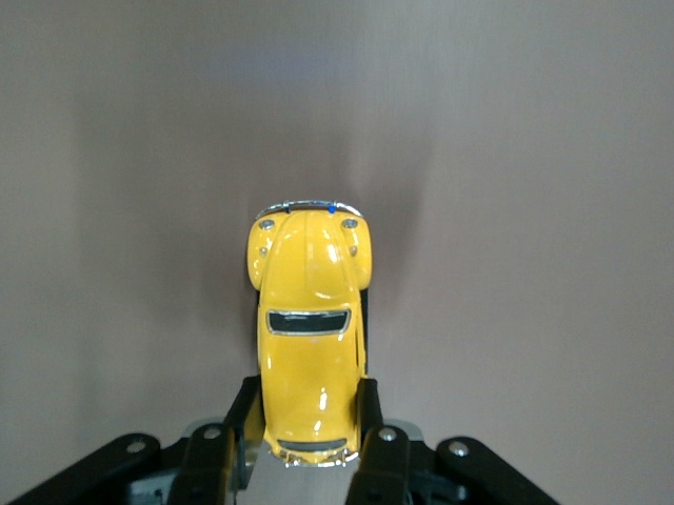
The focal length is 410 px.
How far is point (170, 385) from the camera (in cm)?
17.0
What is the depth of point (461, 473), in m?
0.099
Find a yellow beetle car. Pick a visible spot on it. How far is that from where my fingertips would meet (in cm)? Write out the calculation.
Where the fingertips would meet: at (312, 402), depth ≈ 16.4 cm
Yellow beetle car: at (310, 247), depth ≈ 13.7 cm
Ahead = object depth − fingertip depth = 13.7 − 16.4 = -2.7 cm
Right of the fingertips ≈ 0.1 cm
Down from the fingertips ≈ -6.2 cm
Distance = √(ahead² + right² + down²) = √((-2.7)² + 0.1² + (-6.2)²) = 6.8 cm
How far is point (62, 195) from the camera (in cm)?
15.5
